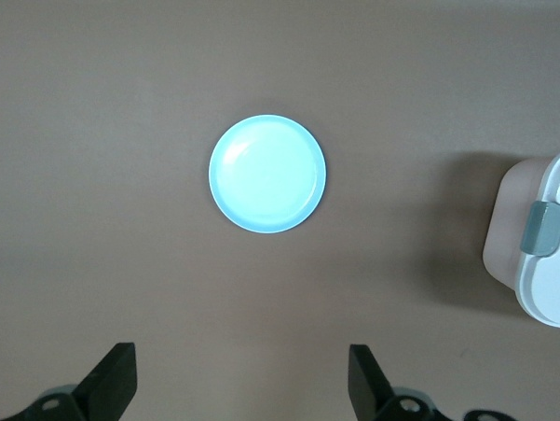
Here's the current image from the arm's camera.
(1) how far ahead of the gripper tips is the box at pixel (539, 290) along its axis
Tell me briefly.
Solution: About 11 in along the axis.
(2) left or right for the box at pixel (539, 290)
Tell me briefly.
Solution: I'd say right.
